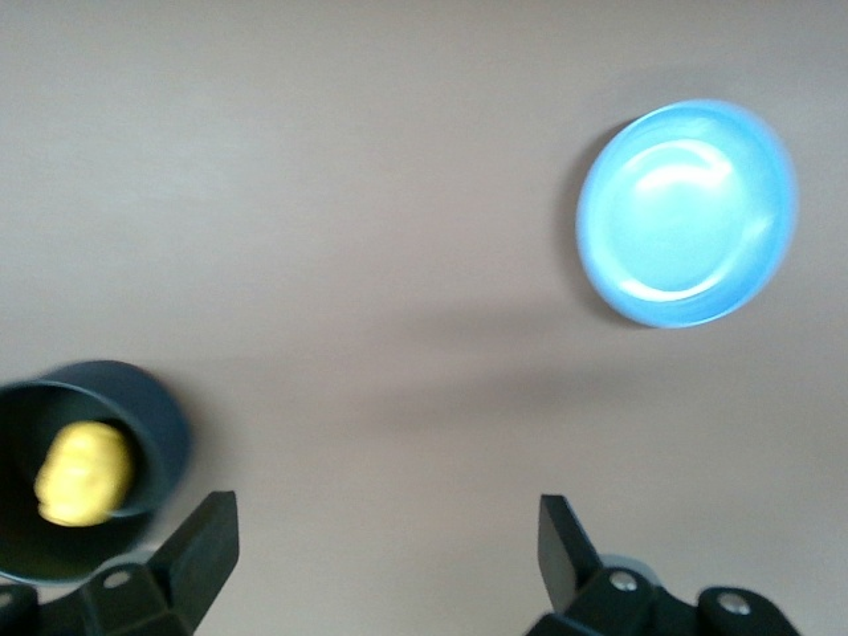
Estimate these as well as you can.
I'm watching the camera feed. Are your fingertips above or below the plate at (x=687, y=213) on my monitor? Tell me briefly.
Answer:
The fingertips appear below the plate at (x=687, y=213) in the photo.
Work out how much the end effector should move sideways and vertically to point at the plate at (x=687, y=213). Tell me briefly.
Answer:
25.6cm to the right and 12.2cm up, then it's aligned.
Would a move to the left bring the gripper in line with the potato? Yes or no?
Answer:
yes
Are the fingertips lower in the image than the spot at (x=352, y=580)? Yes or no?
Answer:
No.
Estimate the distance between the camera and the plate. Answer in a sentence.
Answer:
The plate sits about 47.5cm away.
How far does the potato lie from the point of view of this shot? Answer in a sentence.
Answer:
The camera is 40.5cm from the potato.
